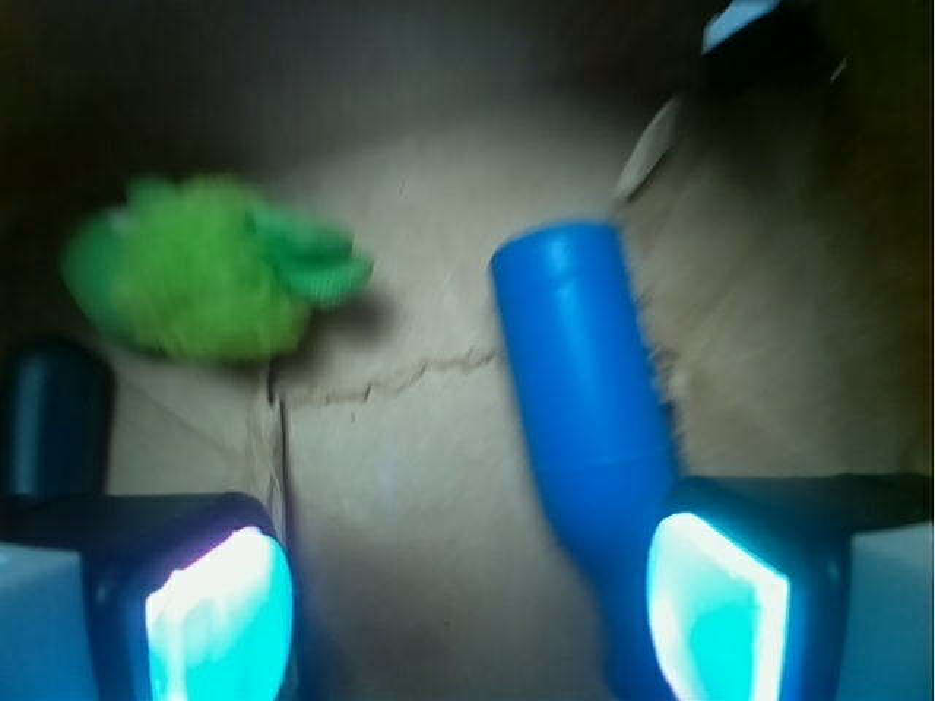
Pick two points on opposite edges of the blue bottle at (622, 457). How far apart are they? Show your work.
Physical size: about 3.3 cm
Endpoints: (535, 478), (674, 446)
Size in pixels = sqrt((674 - 535)^2 + (478 - 446)^2) = 143 px
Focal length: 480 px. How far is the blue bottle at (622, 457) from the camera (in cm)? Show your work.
Distance = focal length * physical size / size in pixels = 480 * 3.3 / 143 = 11.1 cm
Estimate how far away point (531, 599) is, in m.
0.12
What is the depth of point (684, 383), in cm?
12.9
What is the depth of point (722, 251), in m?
0.14
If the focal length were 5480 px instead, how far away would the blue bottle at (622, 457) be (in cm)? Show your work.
Distance = focal length * physical size / size in pixels = 5480 * 3.3 / 143 = 126.5 cm
